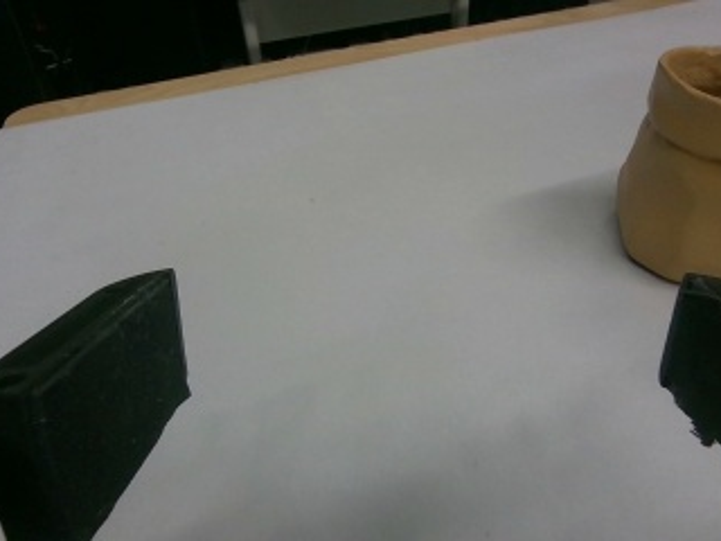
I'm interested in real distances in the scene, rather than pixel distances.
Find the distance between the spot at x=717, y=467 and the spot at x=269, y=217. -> about 21.5 centimetres
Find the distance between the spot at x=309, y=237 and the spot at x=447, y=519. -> about 14.5 centimetres
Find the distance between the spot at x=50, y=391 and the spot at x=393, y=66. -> about 39.2 centimetres
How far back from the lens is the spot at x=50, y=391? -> about 6.1 centimetres
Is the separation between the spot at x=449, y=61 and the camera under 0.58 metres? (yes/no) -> yes
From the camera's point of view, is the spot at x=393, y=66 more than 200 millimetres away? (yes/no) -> yes
